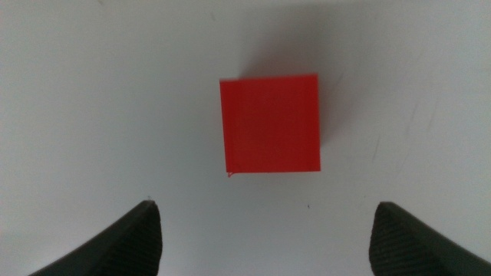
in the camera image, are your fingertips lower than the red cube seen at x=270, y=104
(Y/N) Y.
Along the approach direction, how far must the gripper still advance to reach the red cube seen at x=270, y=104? 6.9 cm or so.
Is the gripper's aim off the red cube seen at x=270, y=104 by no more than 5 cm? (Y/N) Y
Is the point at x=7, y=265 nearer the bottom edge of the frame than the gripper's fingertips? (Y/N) Y.
